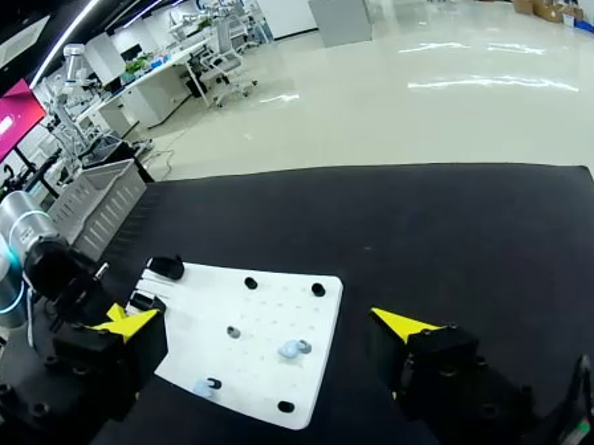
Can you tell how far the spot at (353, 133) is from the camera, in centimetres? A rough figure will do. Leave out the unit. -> 178
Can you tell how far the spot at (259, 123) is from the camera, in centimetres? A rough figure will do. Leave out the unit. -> 232
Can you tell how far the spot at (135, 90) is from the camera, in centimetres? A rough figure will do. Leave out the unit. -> 304
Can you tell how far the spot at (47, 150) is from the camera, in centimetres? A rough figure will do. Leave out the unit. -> 325
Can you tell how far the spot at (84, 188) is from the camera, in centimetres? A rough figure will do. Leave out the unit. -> 67
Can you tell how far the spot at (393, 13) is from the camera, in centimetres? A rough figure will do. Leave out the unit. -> 371
